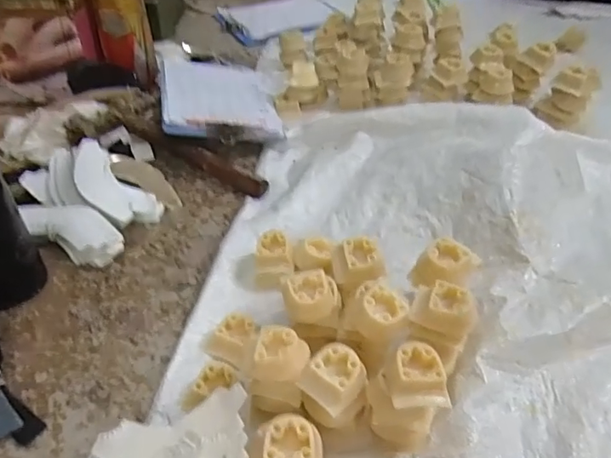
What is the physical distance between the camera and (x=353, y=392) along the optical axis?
344mm

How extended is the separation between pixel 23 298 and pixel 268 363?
26.3 cm

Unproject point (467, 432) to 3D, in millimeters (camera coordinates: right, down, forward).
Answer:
(117, 147, 366)

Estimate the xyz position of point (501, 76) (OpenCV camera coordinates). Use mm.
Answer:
(250, -195, 654)

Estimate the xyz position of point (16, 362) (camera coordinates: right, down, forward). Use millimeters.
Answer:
(-239, 110, 418)

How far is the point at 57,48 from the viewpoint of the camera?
0.661m

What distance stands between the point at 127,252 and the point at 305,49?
448mm

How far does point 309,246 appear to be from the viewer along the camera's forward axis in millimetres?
473

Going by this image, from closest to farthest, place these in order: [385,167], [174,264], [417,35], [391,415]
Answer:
[391,415]
[174,264]
[385,167]
[417,35]

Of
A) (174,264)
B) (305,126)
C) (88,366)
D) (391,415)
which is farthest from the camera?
(305,126)

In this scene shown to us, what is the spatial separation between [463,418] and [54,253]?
40.7 centimetres

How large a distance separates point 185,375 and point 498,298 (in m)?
0.277

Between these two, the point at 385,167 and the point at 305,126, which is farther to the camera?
the point at 305,126

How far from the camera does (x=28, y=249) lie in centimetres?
45.3

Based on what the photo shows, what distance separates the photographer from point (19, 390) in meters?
0.396

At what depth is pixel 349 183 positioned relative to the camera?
0.571 m

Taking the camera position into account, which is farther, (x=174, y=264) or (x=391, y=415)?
(x=174, y=264)

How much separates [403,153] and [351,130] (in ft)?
0.243

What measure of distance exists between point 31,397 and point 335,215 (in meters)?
0.325

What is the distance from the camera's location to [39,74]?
68.9 centimetres

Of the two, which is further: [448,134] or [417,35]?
[417,35]

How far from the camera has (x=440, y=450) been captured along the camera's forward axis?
36.1 cm

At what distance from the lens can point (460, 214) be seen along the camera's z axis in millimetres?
521
